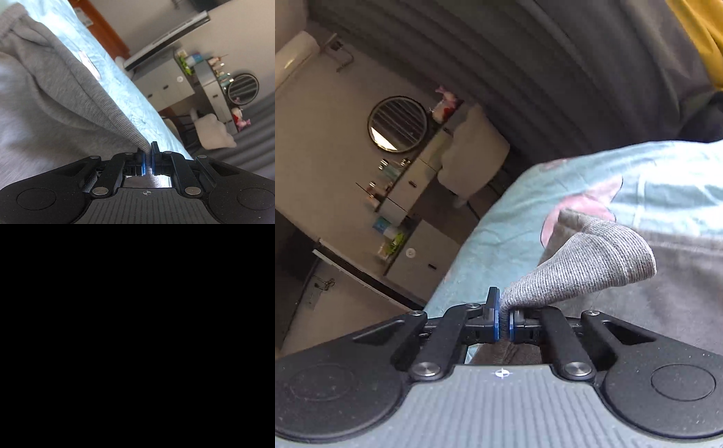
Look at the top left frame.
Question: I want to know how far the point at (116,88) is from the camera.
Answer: 0.38 m.

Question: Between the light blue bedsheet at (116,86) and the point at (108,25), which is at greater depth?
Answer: The point at (108,25).

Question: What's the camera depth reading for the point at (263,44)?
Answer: 1.25 m.

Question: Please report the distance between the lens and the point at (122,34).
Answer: 1.57 m.

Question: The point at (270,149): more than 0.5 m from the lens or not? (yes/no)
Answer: Yes.

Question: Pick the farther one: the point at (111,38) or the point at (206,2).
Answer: The point at (111,38).

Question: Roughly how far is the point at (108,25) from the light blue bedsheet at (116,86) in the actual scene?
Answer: 1.48 m.

